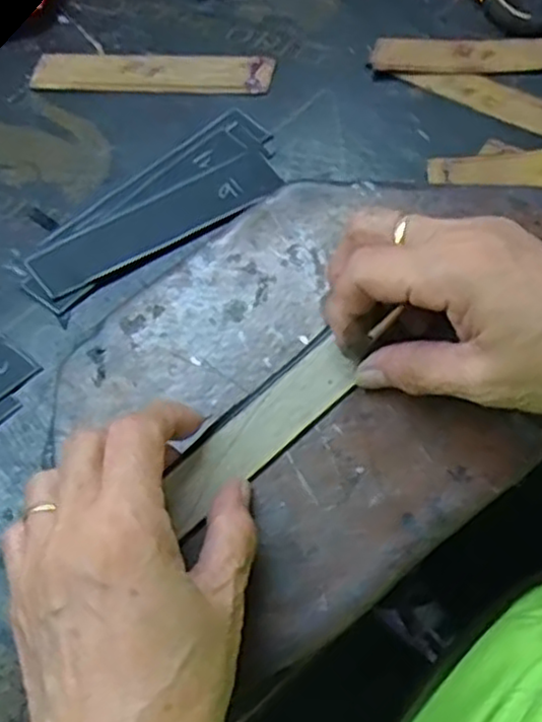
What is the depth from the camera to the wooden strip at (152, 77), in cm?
41.2
